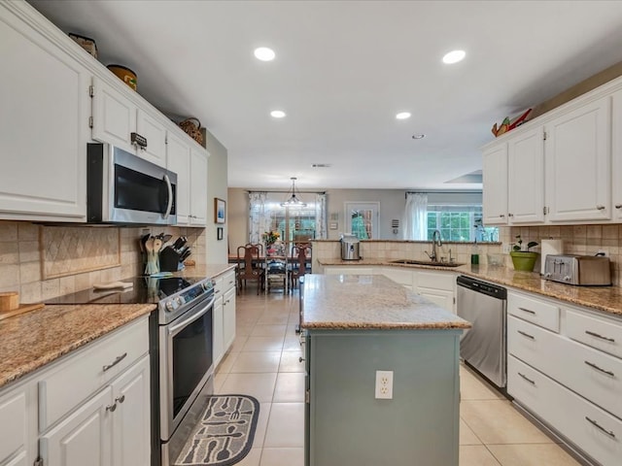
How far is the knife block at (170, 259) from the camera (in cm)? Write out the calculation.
Edge pixels: (169, 245), (169, 272)
True size ≈ 23.4 cm
Size in pixels = 272 - 245 = 27 px
Focal length ≈ 300 px
Distance = focal length · true size / size in pixels = 300 · 23.4 / 27 = 260.0 cm
